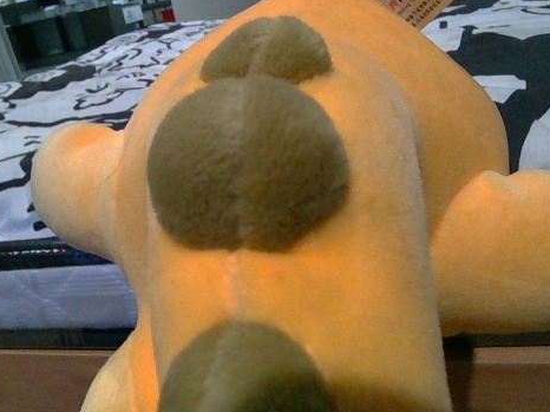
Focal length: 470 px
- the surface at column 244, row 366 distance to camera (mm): 80
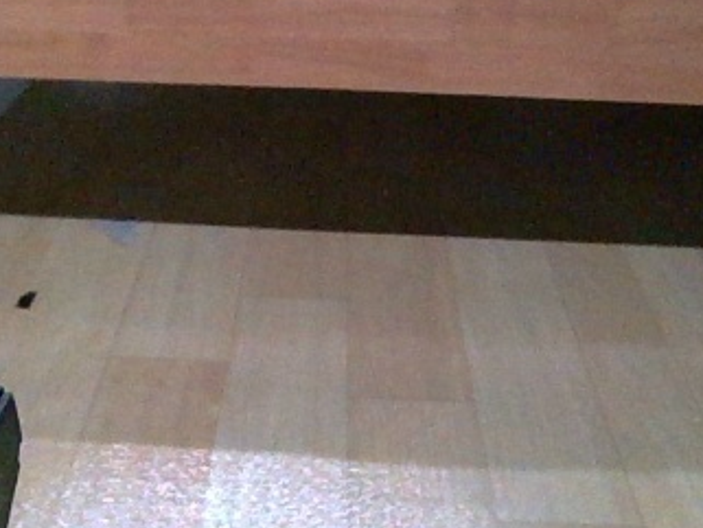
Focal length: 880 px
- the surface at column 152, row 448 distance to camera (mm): 836
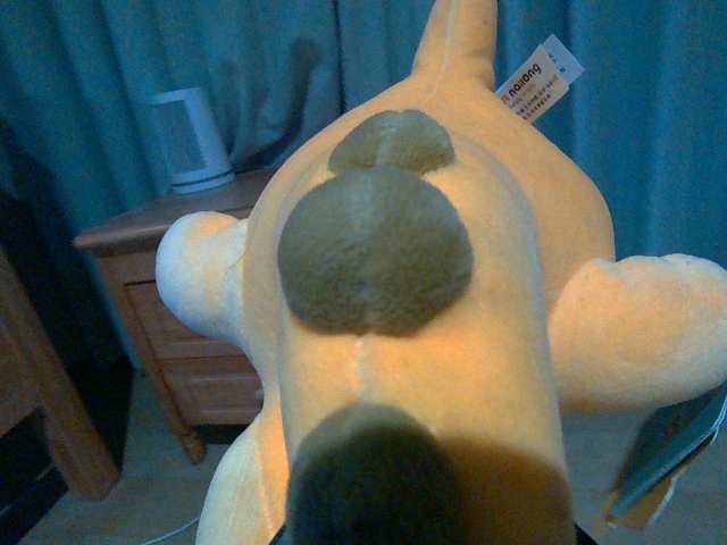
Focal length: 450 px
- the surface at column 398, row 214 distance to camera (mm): 63
